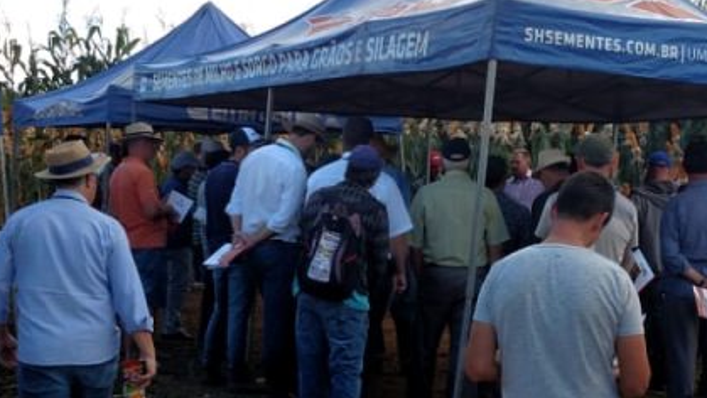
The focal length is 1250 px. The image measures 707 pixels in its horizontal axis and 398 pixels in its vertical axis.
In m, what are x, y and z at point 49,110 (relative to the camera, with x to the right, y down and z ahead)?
(-3.51, -1.01, 14.82)

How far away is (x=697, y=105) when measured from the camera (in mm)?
10342

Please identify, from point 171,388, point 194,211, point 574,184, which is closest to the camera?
point 574,184

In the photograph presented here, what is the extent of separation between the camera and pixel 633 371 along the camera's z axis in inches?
156

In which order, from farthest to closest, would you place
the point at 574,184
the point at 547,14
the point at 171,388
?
the point at 171,388 → the point at 547,14 → the point at 574,184

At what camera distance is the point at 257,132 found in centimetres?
1454

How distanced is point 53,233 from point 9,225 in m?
0.22

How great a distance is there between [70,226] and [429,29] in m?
2.52

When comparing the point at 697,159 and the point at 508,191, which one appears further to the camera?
the point at 508,191

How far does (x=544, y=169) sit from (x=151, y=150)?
13.6 ft

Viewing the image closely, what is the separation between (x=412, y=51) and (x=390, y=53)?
0.75 feet

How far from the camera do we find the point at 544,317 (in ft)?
13.2

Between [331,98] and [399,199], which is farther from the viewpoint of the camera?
[331,98]

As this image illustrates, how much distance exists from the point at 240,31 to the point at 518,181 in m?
6.28

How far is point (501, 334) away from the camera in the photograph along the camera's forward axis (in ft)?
13.6

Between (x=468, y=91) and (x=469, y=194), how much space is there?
3053 millimetres

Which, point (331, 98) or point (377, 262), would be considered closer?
point (377, 262)

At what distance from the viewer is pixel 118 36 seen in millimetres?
19552

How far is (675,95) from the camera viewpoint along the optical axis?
10149mm

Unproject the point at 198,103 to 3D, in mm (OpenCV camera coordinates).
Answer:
(-1452, -888, 11960)

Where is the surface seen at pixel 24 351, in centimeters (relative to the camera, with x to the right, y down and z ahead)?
(-150, 70, 576)

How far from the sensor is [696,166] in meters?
7.70

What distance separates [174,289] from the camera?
11887 millimetres
